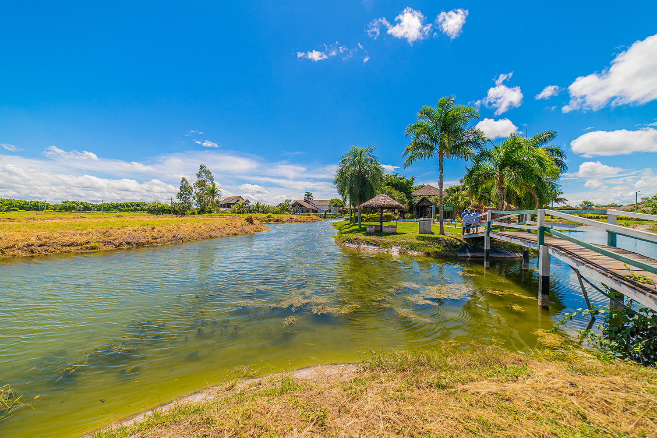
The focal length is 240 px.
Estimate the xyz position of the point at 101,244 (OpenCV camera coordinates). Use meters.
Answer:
(-19.49, 2.16, 20.25)

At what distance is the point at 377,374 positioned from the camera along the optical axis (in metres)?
3.98

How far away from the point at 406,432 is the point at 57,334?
29.5 feet

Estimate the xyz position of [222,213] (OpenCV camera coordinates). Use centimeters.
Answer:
(-3154, -150, 7038)

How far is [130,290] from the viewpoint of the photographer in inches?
390

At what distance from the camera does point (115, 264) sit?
1471cm

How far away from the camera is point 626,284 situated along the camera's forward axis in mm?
4754

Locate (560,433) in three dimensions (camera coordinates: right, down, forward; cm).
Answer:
(225, 208, 228)

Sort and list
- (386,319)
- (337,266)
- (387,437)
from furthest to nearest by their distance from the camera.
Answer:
1. (337,266)
2. (386,319)
3. (387,437)

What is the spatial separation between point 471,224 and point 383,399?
1714 centimetres

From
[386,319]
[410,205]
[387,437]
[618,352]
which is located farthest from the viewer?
[410,205]

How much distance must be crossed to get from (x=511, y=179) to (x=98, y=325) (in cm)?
2312

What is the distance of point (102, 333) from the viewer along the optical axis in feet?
21.1

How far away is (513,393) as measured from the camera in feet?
9.61

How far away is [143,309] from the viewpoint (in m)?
8.01

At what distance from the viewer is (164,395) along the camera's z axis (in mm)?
4164

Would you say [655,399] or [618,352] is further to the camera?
[618,352]

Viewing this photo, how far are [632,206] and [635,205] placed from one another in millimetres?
1153

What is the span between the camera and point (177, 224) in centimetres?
3117

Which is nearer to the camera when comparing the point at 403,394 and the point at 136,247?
the point at 403,394

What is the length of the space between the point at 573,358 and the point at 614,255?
7.57 feet

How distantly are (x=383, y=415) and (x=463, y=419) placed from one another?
86 cm

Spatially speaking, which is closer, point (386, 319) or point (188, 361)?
point (188, 361)
